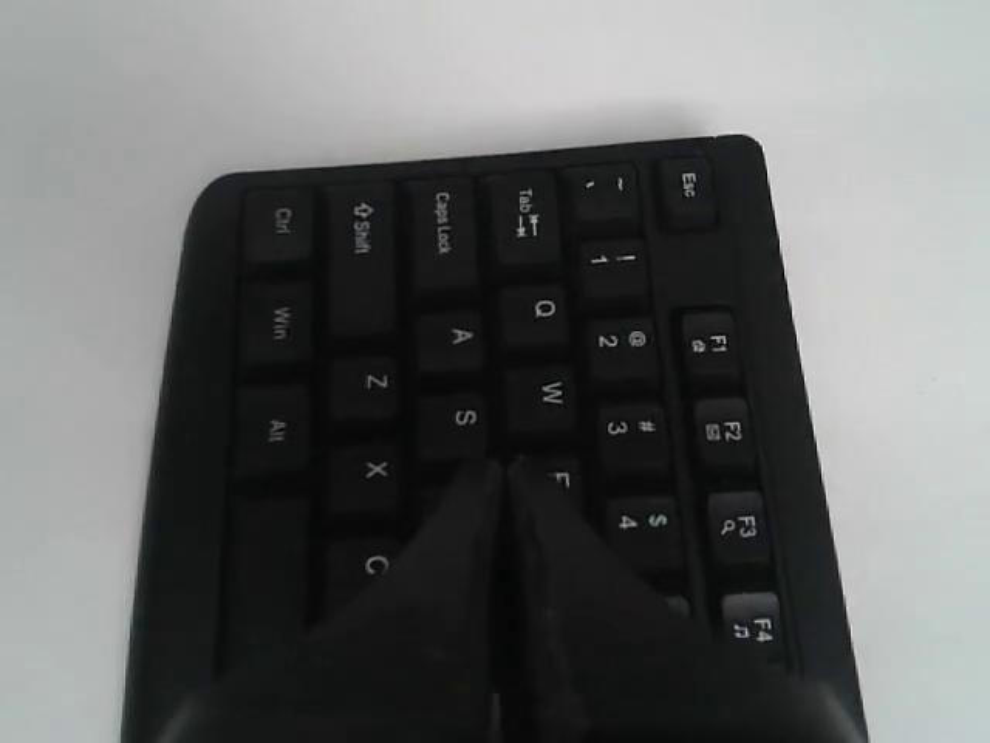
Where is the keyboard at pixel (579, 308) vertically relative to where my hand is pointing, in the wrist camera image?
a. 0.021 meters down b. 0.021 meters up
Answer:
b.
What is the depth gap between the gripper fingertips and the key at pixel (362, 220), along the approach direction only?
a. 0.052 meters b. 0.074 meters
Answer:
b.
how much do we translate the arm in the plane normal to the approach direction to target the key at pixel (362, 220)
a. 0.031 meters to the left, 0.038 meters up b. 0.031 meters to the right, 0.038 meters down c. 0.031 meters to the right, 0.038 meters up d. 0.031 meters to the left, 0.038 meters down
Answer:
a.
Along the approach direction, how far must the gripper still advance to reach the keyboard at pixel (579, 308)?
a. 0.107 meters b. 0.059 meters
Answer:
b.
My fingers vs the keyboard at pixel (579, 308): how far apart, left to right?
Answer:
0.018 meters to the right
